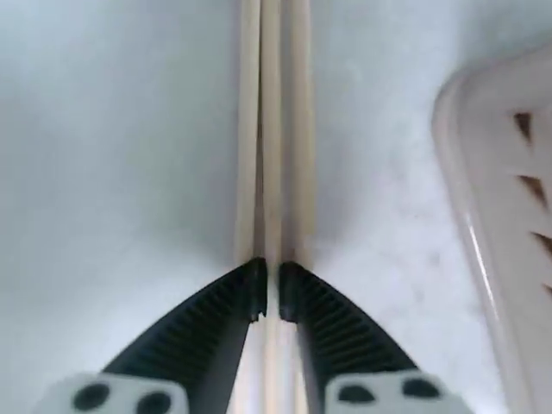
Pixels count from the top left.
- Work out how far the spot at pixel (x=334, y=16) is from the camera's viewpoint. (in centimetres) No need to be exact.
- 12 cm.
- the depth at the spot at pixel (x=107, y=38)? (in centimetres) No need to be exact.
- 11 cm.
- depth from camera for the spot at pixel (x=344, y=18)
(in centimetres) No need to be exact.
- 12 cm.
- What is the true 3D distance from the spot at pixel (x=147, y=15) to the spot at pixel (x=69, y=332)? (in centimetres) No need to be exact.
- 10 cm.
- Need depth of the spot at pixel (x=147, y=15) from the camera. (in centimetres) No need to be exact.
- 11 cm.
